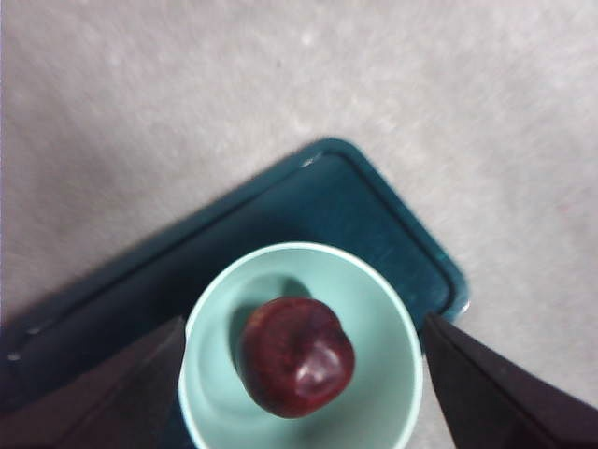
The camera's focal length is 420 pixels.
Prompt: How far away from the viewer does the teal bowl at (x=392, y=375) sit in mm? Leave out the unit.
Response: 232

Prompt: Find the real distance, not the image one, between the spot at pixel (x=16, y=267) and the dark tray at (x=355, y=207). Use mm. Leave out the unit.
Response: 216

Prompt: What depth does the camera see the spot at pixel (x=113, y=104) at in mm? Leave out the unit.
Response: 295

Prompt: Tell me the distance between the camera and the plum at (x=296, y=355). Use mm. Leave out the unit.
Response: 211

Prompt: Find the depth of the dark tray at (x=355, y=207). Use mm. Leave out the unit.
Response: 311

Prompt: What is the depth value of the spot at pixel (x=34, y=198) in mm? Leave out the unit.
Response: 258

